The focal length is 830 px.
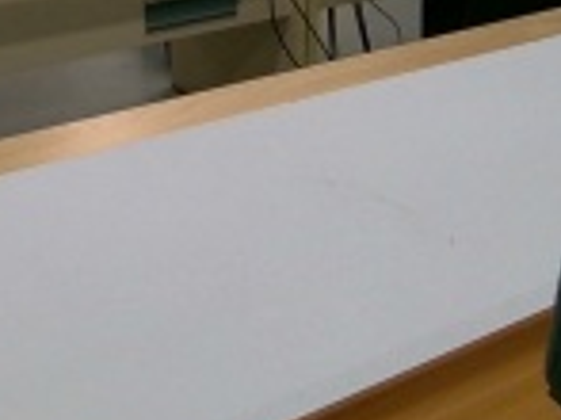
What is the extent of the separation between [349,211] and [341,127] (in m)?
0.097

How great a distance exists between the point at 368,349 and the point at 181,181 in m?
0.150

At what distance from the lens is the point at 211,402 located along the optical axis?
267 millimetres

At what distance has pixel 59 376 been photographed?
0.273 metres

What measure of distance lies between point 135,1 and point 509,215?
1.264 m

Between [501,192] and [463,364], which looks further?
[501,192]

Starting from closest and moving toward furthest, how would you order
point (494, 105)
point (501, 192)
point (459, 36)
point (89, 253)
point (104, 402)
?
1. point (104, 402)
2. point (89, 253)
3. point (501, 192)
4. point (494, 105)
5. point (459, 36)

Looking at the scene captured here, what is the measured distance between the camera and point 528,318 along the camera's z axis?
0.293m

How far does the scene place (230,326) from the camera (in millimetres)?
304

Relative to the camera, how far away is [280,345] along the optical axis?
29.5cm

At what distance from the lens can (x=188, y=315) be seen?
1.013 feet

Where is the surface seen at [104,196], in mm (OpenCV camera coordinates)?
(-85, -6, 392)

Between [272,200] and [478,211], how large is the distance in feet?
0.289

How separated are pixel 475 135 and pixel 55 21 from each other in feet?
3.775

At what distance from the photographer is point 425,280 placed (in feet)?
1.105

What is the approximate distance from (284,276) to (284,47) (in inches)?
58.20

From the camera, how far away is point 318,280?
0.334 meters

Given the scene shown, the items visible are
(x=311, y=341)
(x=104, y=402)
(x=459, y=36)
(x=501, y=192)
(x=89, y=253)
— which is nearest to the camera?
(x=104, y=402)

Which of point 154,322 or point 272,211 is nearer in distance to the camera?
point 154,322

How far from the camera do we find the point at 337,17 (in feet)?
6.217

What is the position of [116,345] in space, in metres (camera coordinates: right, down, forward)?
(-0.058, 0.048, 0.289)

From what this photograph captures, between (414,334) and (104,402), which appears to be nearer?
(104,402)

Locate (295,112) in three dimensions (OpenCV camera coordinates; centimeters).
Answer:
(0.6, -5.6, 49.1)
